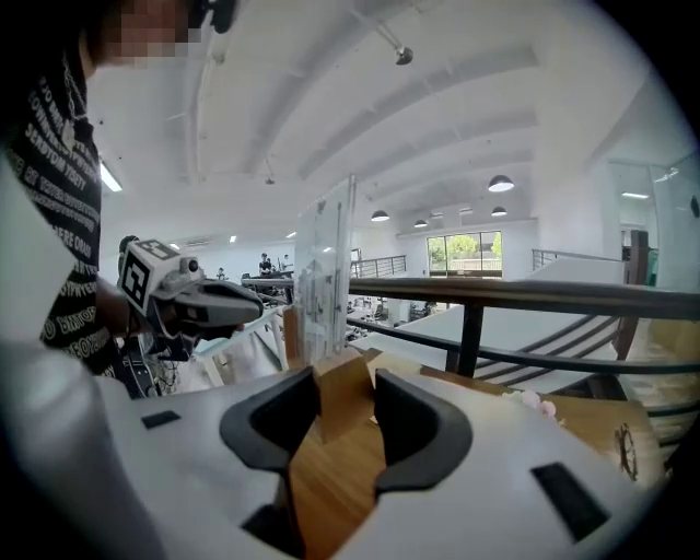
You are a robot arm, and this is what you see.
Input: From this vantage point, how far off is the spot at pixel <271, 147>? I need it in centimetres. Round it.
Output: 254 cm
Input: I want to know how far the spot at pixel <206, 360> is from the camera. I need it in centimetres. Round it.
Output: 75 cm
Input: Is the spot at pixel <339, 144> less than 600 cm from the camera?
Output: Yes
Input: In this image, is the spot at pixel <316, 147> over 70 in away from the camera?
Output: Yes
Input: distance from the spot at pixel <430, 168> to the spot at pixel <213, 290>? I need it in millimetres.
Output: 5532 mm
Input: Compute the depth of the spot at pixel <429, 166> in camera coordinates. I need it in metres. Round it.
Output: 3.76 m
